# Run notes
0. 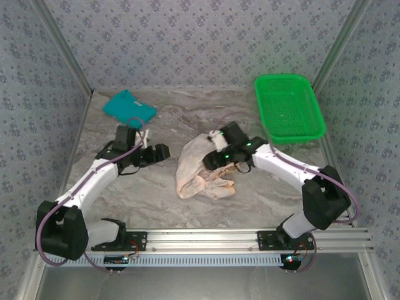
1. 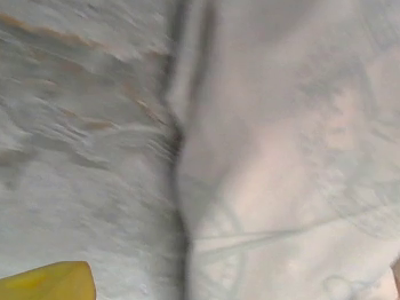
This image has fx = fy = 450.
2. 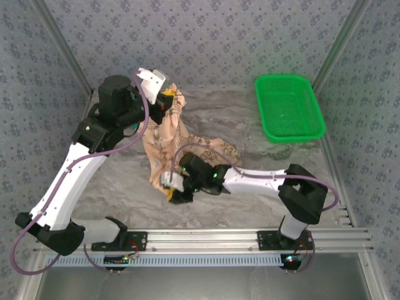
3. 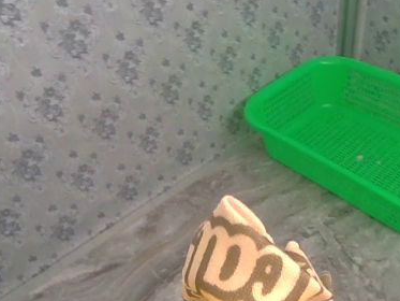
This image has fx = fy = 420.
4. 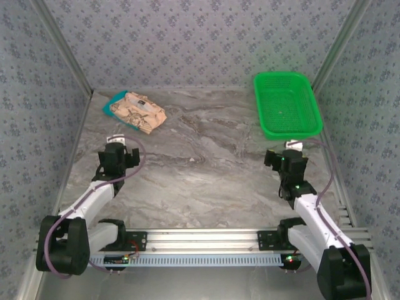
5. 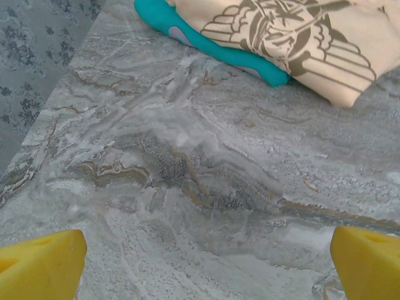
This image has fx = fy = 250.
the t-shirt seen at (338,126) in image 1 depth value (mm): 196
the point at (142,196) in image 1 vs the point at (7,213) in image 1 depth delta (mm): 30
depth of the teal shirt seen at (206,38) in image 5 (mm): 260
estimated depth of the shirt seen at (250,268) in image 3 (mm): 71
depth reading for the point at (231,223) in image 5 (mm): 189
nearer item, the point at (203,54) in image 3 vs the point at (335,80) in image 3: point at (203,54) in image 3
